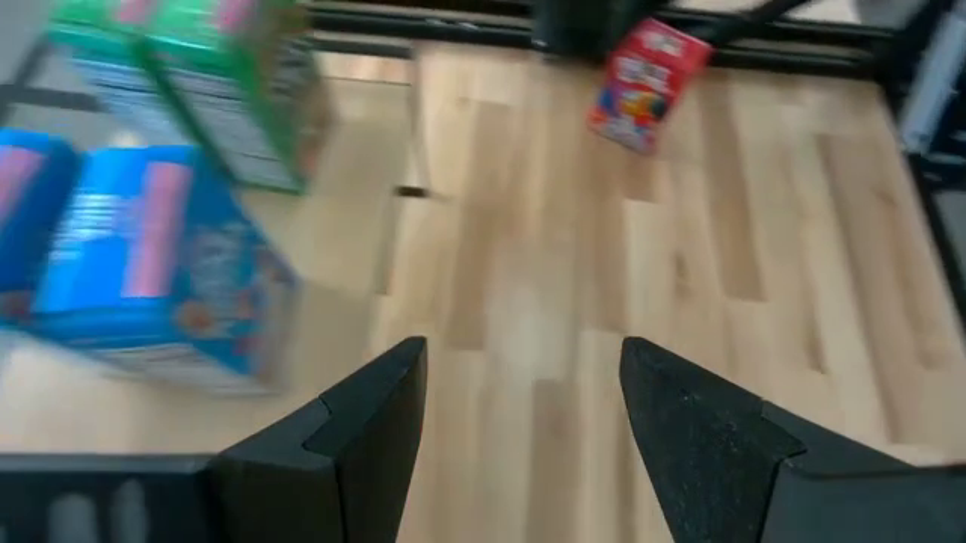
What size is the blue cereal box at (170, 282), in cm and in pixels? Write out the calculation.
True span ~ 9.6 cm
Edges: (148, 376), (201, 153)
Span in the image = sqrt((201 - 148)**2 + (376 - 153)**2) = 229 px
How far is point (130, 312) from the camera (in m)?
0.16
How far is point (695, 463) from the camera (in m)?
0.08
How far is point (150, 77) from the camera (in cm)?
23.3
